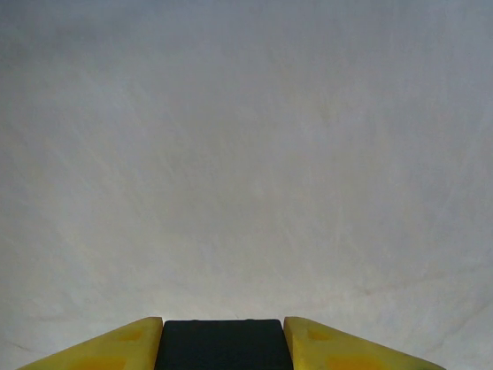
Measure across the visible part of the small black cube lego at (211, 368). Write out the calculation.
Real size ≈ 3.1 cm
Opposite edges: (155, 368), (292, 368)
Size in the image = 292 − 155 = 137 px
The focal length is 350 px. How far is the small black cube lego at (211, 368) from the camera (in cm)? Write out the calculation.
Distance from the camera = focal length × real size ÷ size in the image = 350 × 3.1 ÷ 137 = 7.9 cm
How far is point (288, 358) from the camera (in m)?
0.079
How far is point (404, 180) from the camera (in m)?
0.147
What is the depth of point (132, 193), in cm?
14.4
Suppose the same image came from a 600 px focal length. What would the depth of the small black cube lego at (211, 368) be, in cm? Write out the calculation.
Distance from the camera = focal length × real size ÷ size in the image = 600 × 3.1 ÷ 137 = 13.6 cm
